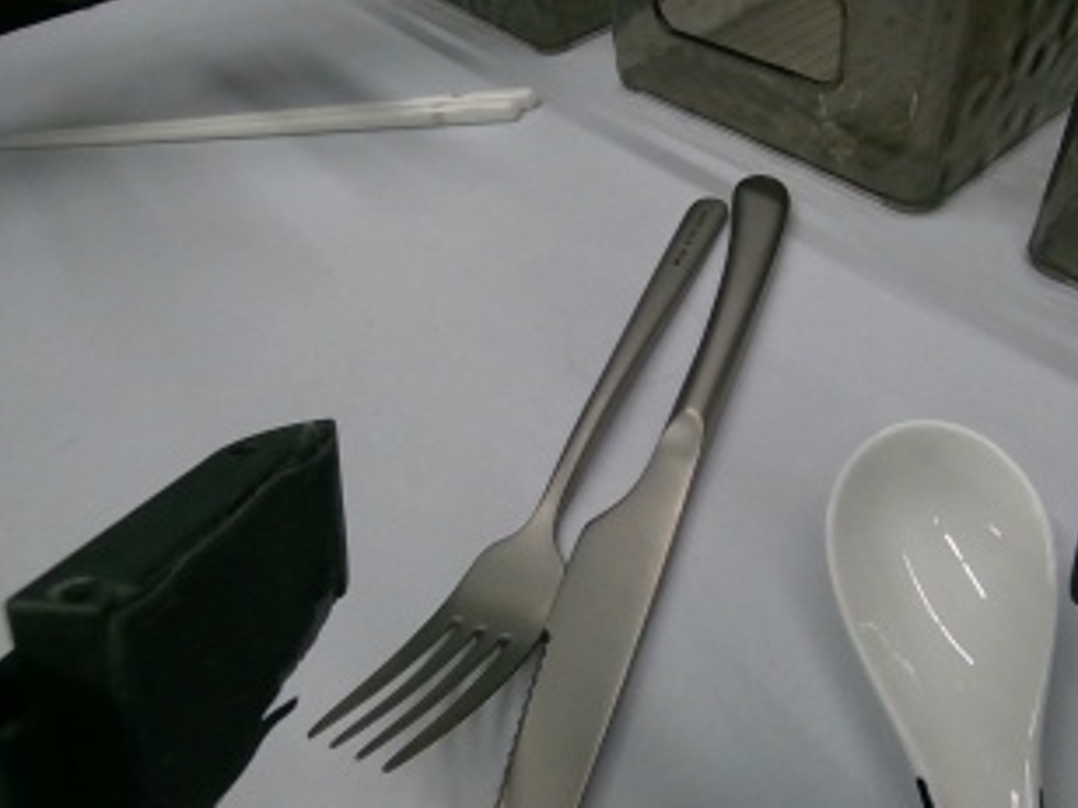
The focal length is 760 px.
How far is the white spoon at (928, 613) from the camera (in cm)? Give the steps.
Physical size ≈ 3.7 cm
Opposite edges: (841, 613), (1055, 613)
Size in the image = 1055 − 841 = 214 px
Distance from the camera = focal length × physical size ÷ size in the image = 760 × 3.7 ÷ 214 = 13.1 cm
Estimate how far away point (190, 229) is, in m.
0.28
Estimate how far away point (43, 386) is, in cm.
23.2
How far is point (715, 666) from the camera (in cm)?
14.8
